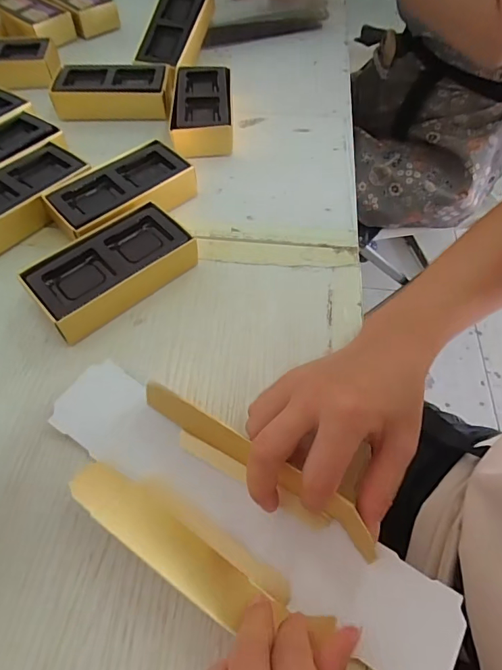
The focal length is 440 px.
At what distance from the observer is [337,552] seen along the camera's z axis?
0.793ft

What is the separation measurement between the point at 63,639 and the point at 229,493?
10.4 centimetres

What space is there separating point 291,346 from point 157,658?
189mm

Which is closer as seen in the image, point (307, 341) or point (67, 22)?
point (307, 341)

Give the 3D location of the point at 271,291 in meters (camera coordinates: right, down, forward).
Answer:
(0.016, -0.034, 0.339)

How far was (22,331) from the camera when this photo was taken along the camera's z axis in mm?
320

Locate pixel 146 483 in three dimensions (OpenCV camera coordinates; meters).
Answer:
(-0.060, 0.084, 0.256)

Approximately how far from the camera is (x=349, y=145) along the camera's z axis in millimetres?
430

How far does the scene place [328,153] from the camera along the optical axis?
427mm

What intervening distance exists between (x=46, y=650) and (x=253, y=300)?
0.771 ft

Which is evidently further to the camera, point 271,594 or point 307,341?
point 307,341

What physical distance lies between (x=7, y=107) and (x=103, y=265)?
0.25 m

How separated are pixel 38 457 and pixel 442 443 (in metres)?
0.33

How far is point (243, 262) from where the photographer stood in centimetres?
35.2

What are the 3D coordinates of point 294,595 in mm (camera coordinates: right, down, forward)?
(22, 133, 232)

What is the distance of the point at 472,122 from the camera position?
2.236ft

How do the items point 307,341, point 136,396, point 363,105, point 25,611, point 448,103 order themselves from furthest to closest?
point 363,105, point 448,103, point 307,341, point 136,396, point 25,611

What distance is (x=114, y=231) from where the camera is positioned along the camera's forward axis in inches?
12.96

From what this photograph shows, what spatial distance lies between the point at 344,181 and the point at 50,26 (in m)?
0.42

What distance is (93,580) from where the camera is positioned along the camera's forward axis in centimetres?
23.6

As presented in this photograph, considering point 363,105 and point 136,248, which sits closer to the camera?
point 136,248

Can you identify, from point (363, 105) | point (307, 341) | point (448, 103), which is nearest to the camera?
point (307, 341)

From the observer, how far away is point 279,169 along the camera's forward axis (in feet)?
1.35
